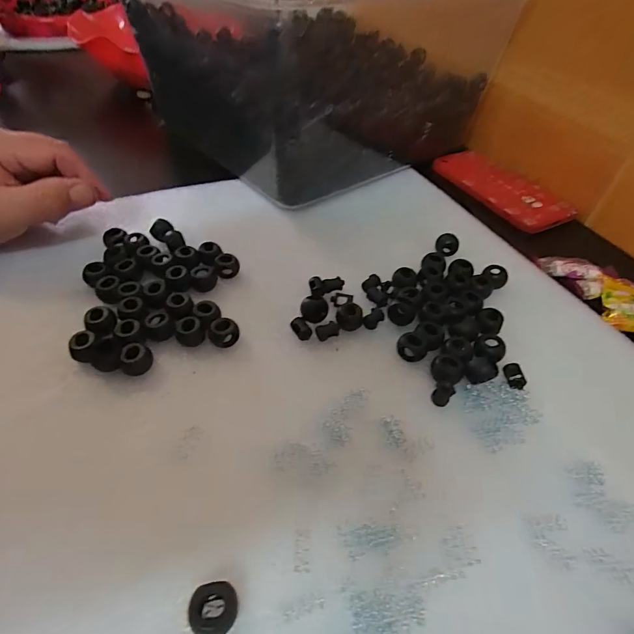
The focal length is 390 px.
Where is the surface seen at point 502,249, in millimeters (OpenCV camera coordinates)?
(152, -55, 321)

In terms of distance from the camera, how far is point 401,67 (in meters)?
0.429

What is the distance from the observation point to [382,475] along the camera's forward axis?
0.183 metres

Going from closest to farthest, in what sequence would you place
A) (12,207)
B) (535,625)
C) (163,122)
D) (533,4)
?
(535,625) < (12,207) < (533,4) < (163,122)

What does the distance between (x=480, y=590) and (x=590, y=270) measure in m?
0.254

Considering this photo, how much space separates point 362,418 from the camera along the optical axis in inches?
8.03

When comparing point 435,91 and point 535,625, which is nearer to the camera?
point 535,625

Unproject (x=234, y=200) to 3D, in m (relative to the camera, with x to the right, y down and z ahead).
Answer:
(-0.073, -0.103, 0.345)

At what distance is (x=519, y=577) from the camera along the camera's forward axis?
160 mm

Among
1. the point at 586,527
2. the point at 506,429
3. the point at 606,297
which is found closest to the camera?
the point at 586,527

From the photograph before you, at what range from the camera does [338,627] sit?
0.477ft

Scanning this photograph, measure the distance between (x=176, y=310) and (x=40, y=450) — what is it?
0.097 m

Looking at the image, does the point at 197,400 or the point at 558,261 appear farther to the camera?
the point at 558,261

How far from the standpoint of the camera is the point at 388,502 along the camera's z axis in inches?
6.95

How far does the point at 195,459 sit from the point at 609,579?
18.6 cm

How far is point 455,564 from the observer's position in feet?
0.529

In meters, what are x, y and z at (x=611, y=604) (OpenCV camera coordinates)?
(0.117, 0.114, 0.156)

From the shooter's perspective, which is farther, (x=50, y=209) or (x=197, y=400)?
(x=50, y=209)

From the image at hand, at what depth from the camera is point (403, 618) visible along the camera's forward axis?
0.148m

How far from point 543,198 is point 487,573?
0.341 m

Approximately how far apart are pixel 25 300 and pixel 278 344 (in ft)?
0.543

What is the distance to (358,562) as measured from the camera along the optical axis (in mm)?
161

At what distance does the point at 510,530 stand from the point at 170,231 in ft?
0.891
